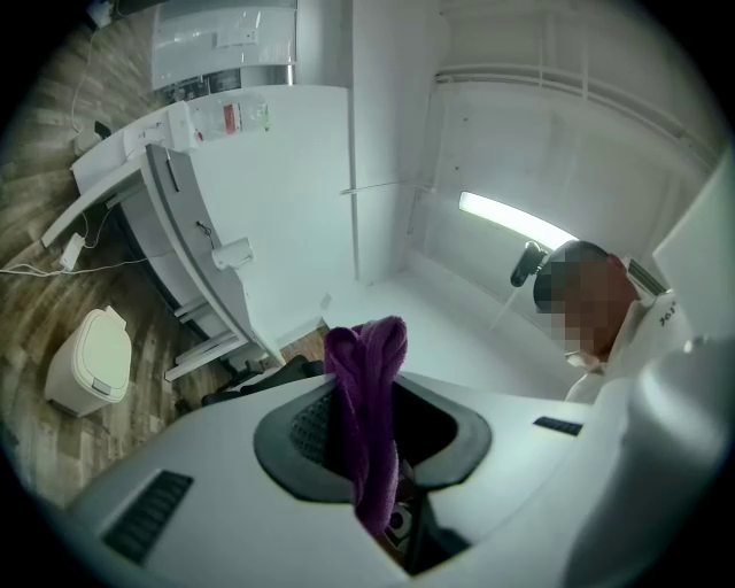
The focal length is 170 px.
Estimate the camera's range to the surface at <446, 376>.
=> Depth: 5.6 feet.
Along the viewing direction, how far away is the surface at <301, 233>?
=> Roughly 5.5 feet.
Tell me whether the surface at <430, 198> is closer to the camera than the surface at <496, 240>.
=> No
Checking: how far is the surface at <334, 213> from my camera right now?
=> The depth is 5.9 feet.
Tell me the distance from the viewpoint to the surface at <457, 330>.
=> Depth: 7.0 feet.
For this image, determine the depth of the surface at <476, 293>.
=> 7.2 feet.
